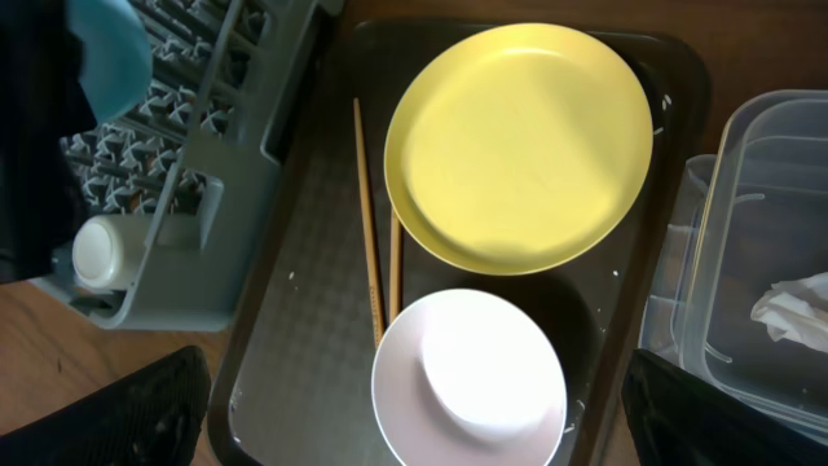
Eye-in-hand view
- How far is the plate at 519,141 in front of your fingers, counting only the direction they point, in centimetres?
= 23.9
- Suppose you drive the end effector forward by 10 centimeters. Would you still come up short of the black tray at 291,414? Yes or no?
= yes
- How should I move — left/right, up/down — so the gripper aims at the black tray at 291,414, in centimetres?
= left: 9.9 and down: 21.0
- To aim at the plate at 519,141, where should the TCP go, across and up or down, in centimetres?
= right: 7.9 and up: 0.2
